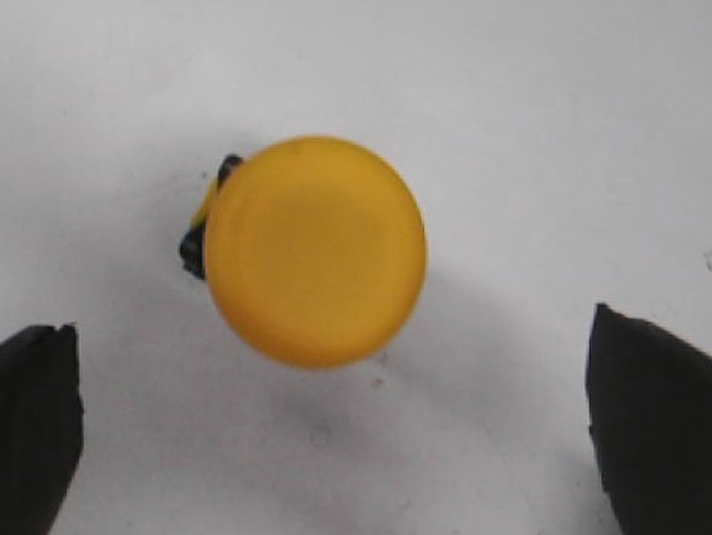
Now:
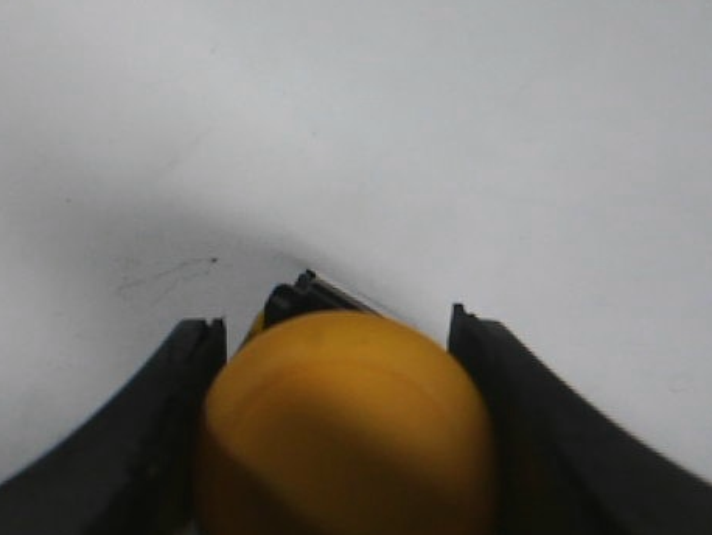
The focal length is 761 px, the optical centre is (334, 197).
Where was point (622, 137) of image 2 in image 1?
[601, 68]
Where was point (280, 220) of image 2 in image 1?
[268, 139]
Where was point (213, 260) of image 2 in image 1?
[203, 175]
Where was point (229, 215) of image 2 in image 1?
[218, 132]
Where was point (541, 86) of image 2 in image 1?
[522, 17]
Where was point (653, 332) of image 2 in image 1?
[632, 257]
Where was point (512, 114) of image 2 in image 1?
[493, 43]
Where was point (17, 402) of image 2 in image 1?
[14, 304]
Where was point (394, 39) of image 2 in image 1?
out of view
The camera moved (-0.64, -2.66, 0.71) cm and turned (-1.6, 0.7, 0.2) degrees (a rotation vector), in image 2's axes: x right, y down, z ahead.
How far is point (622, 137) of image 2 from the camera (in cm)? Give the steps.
In image 1: (601, 68)
Lens distortion: small
Without the rotation = (601, 68) rotated by (1.6, -0.7, -0.2) degrees = (591, 46)
Disparity in y = 46 - 137 = -91 px
Pixels from centre = 46 - 197 = -151 px
Depth = (focal length × move down - pixels from centre × move ahead) / disparity = (761 × (-2.66) - (-151) × 0.71) / (-91) = (-2024.26 - (-107.21)) / (-91) = -1917.05 / (-91) = 21.1 cm
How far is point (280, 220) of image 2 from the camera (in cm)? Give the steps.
In image 1: (268, 139)
Lens distortion: small
Without the rotation = (268, 139) rotated by (1.6, -0.7, -0.2) degrees = (258, 118)
Disparity in y = 118 - 220 = -102 px
Pixels from centre = 118 - 197 = -79 px
Depth = (focal length × move down - pixels from centre × move ahead) / disparity = (761 × (-2.66) - (-79) × 0.71) / (-102) = (-2024.26 - (-56.09)) / (-102) = -1968.17 / (-102) = 19.3 cm
